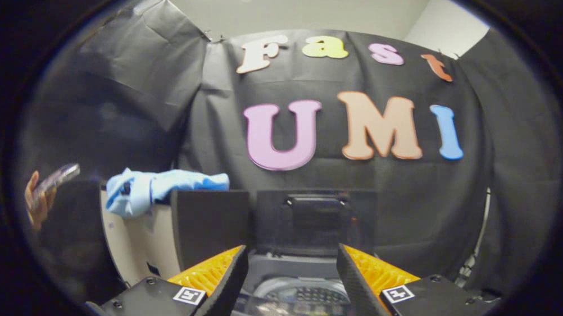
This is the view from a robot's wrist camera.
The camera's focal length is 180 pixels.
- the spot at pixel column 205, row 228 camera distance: 30.8 cm
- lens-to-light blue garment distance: 24.7 cm
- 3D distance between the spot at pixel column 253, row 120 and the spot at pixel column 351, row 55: 59.5 cm
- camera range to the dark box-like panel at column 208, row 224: 32.0 cm
